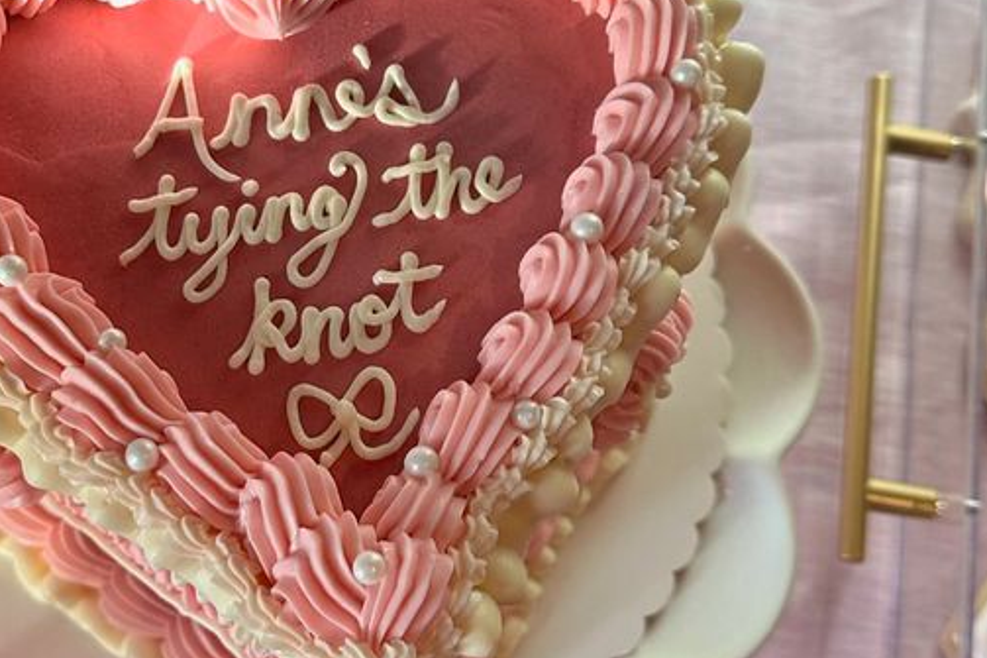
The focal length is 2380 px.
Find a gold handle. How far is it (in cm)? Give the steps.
Pixel: (868, 325)
Opposite edges: (860, 560), (887, 73)
Apparent size = √((887 - 860)² + (560 - 73)²) = 488 px
Real size ≈ 15.4 cm
Distance = focal length × real size / apparent size = 2380 × 15.4 / 488 = 75.1 cm
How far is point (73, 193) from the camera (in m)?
0.632
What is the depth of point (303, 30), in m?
0.654
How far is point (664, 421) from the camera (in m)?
0.709
